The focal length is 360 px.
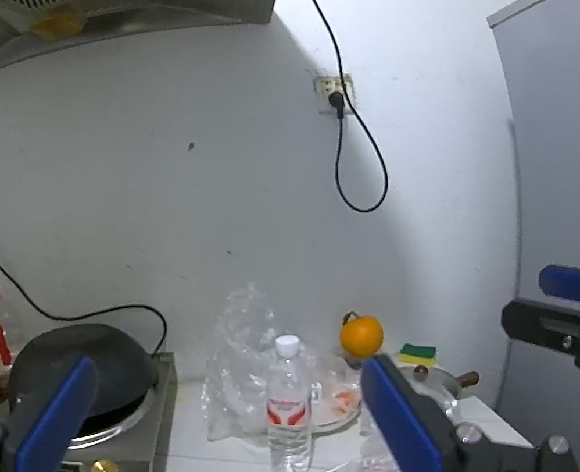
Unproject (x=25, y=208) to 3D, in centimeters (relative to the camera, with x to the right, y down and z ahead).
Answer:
(-61.6, -7.9, 67.0)

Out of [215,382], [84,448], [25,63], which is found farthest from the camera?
[25,63]

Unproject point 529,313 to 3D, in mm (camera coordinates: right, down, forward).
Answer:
(112, 32, 134)

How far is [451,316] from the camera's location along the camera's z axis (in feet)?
2.922

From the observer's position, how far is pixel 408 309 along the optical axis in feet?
2.828

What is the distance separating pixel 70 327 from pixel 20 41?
72.4cm

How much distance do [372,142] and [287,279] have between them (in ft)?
1.168

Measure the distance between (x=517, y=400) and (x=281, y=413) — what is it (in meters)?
0.607

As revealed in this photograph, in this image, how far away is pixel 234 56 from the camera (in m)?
0.737

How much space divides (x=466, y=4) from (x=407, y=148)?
576mm

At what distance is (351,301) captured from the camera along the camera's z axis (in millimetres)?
832

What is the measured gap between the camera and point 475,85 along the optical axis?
2.807ft

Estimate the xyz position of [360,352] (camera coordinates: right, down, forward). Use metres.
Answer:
(0.156, 0.244, 0.725)

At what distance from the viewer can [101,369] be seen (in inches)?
19.80

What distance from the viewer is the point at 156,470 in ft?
1.486

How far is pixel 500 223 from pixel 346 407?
0.691 m

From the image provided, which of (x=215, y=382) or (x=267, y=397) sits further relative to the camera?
(x=215, y=382)

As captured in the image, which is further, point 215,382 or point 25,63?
point 25,63

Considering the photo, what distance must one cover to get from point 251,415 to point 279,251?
14.90 inches

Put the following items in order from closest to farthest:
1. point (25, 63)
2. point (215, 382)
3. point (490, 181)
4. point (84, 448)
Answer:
point (84, 448), point (215, 382), point (25, 63), point (490, 181)

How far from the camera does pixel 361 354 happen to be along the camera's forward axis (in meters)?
0.726

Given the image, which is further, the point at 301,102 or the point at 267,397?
the point at 301,102

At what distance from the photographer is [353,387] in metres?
0.588
